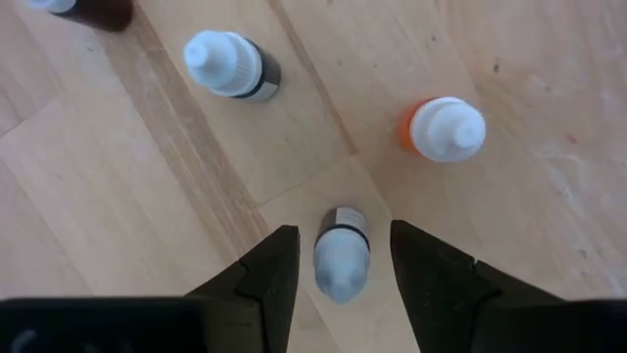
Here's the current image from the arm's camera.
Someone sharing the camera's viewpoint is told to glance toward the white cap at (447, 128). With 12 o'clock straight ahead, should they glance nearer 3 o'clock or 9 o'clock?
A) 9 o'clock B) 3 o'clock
B
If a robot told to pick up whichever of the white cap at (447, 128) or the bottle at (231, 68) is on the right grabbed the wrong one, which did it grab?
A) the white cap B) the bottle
B
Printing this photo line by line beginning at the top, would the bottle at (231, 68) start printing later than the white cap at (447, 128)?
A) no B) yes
A
